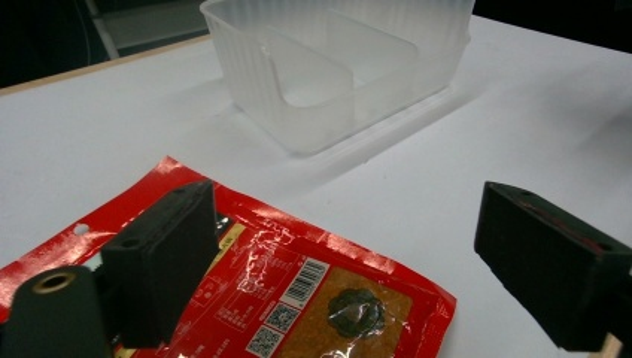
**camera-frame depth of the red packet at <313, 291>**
17.6 centimeters

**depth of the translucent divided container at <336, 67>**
25.5 centimeters

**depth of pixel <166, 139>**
28.8 centimeters

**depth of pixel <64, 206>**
23.3 centimeters

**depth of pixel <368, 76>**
33.5 centimeters

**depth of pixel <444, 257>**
20.2 centimeters

